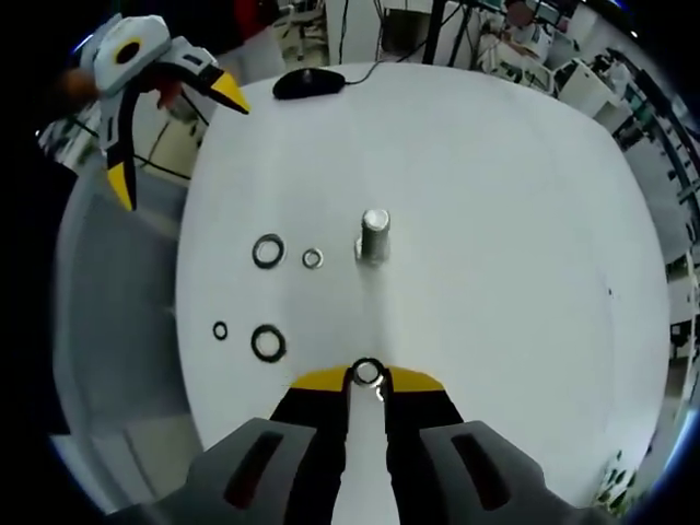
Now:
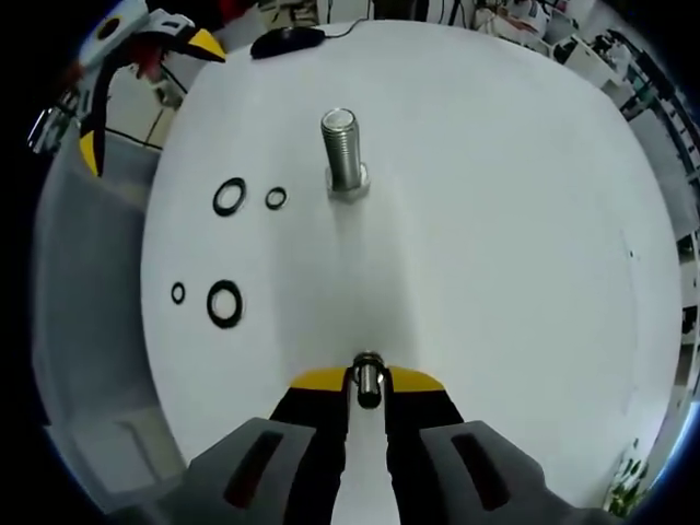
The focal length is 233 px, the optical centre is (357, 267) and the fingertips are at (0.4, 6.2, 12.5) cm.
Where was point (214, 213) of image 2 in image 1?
[254, 265]
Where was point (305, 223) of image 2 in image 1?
[337, 282]
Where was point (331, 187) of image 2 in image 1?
[360, 254]
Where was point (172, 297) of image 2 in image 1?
[213, 334]
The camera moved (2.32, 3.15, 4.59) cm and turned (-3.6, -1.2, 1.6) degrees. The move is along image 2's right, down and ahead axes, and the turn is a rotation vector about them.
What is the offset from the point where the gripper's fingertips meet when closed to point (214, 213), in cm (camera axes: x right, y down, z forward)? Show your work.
Match in image 1: (254, 265)
Lens distortion: too large to triangulate
Depth ~ 16.2 cm
Right of the camera ~ -11.8 cm
Down from the camera ~ -4.5 cm
Offset = (right, down, depth) - fingertips = (-11.8, -4.5, 16.2) - (0.4, 6.2, 12.5) = (-12.2, -10.7, 3.7) cm
Between the fingers? no
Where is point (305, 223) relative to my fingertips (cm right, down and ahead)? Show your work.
Match in image 1: (337, 282)
Lens distortion: small
With the camera's turn undone = (337, 282) rotated by (3.6, 1.2, -1.6) degrees = (342, 268)
Shift in y = 268 - 223 = 45 px
Pixels from centre = 268 - 267 = 1 px
Depth = (focal length * move down - pixels from centre * move ahead) / shift = (233 * 3.15 - 1 * 4.59) / 45 = (733.95 - 4.59) / 45 = 729.36 / 45 = 16.2 cm
Right of the camera ~ -3.7 cm
Down from the camera ~ -3.2 cm
Offset = (right, down, depth) - fingertips = (-3.7, -3.2, 16.2) - (0.4, 6.2, 12.5) = (-4.1, -9.4, 3.7) cm
Between the fingers? no
